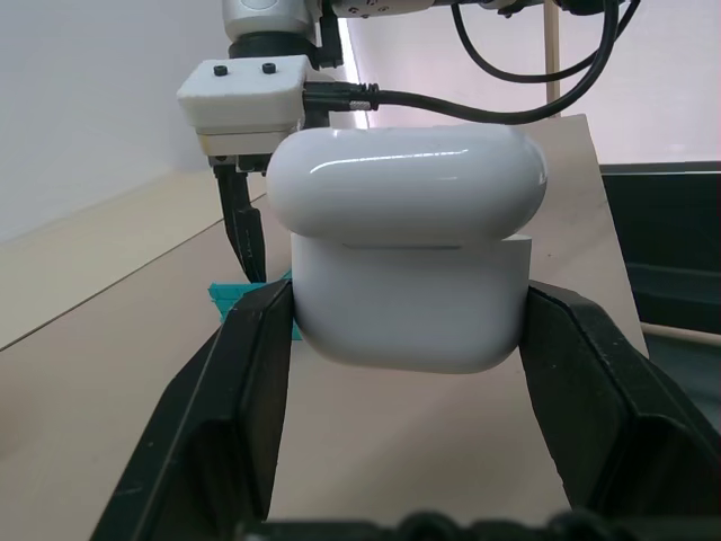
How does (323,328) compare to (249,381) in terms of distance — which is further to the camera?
(323,328)

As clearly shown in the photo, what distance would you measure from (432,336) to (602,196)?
28.6 cm

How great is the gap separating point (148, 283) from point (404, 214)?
0.332 meters

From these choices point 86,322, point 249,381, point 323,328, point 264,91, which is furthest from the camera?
point 86,322

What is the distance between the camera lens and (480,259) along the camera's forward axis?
0.274 ft

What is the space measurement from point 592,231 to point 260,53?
21.4 centimetres

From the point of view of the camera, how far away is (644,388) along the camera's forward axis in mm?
60

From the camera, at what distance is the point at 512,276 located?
8.5 cm

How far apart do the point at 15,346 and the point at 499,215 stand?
1.151 ft

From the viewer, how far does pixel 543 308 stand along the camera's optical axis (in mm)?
82

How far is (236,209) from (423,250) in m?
0.185

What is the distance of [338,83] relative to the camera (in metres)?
0.184

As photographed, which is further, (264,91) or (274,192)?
(264,91)

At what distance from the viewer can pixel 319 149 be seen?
7.5 centimetres

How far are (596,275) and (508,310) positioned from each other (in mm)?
165

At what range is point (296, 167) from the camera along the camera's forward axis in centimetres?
7.5

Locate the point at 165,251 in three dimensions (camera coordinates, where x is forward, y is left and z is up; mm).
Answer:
(416, 184, 19)

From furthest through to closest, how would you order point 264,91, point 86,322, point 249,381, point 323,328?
point 86,322, point 264,91, point 323,328, point 249,381

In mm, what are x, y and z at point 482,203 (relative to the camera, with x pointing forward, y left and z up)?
(70, -19, 11)

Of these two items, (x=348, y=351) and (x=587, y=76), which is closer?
(x=348, y=351)

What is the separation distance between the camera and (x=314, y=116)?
0.671 feet

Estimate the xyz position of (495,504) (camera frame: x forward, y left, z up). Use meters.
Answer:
(0.106, -0.032, -0.056)

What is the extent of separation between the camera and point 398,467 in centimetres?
13.5
